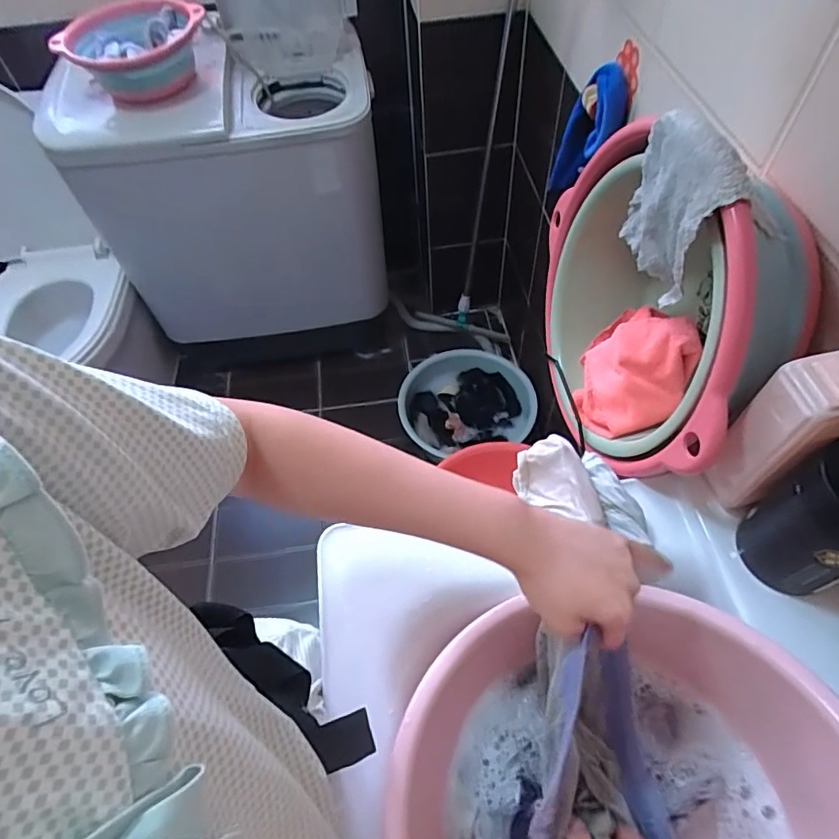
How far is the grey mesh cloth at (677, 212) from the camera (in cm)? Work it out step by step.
Edges: (725, 138), (636, 265)
Physical span ≈ 14.1 cm
Apparent span = √((725 - 636)² + (265 - 138)²) = 155 px
Focal length ≈ 530 px
Depth = focal length · physical span / apparent span = 530 · 14.1 / 155 = 48.2 cm
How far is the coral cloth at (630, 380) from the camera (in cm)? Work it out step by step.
Edges: (640, 307), (640, 432)
Physical span ≈ 15.0 cm
Apparent span = 432 - 307 = 125 px
Depth = focal length · physical span / apparent span = 530 · 15.0 / 125 = 63.6 cm
